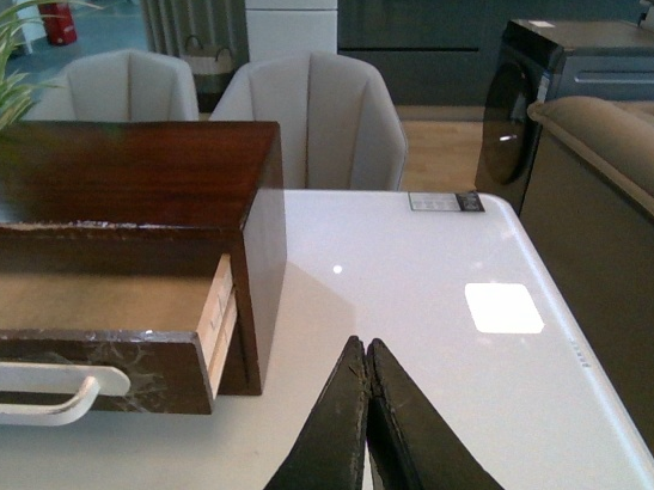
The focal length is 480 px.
Prompt: In three-dimensional space, how far apart are the surface at (x=328, y=140) and the surface at (x=264, y=342)?
A: 41 cm B: 164 cm C: 82 cm D: 327 cm
Response: C

Prompt: In this picture, how far from the camera is the surface at (x=291, y=293)?
A: 31 cm B: 14 cm C: 67 cm
Response: C

Prompt: How far off is the surface at (x=264, y=342) from whoever took this picture?
A: 25 cm B: 17 cm C: 36 cm D: 51 cm
Response: D

Prompt: Looking from the camera, how much further away is the surface at (x=325, y=305) than the surface at (x=488, y=402)?
A: 8 cm B: 13 cm
Response: B

